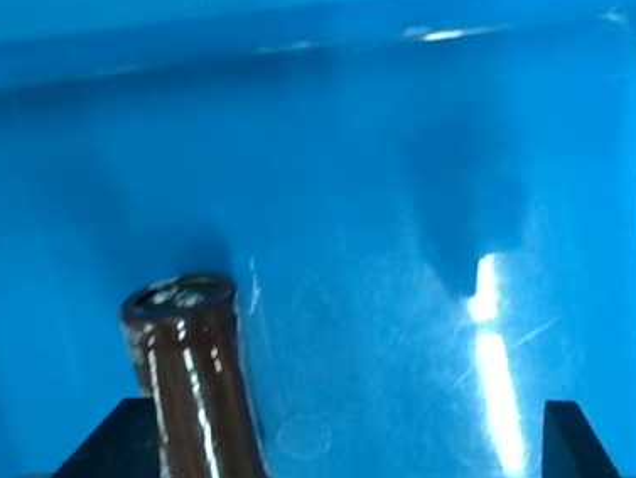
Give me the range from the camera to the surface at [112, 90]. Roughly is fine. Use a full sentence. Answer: Along the camera's viewing axis, the surface at [112, 90] is 17 centimetres out.
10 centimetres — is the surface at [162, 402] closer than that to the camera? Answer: no
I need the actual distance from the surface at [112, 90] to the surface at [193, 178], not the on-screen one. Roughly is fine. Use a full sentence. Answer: The surface at [112, 90] and the surface at [193, 178] are 3 centimetres apart.
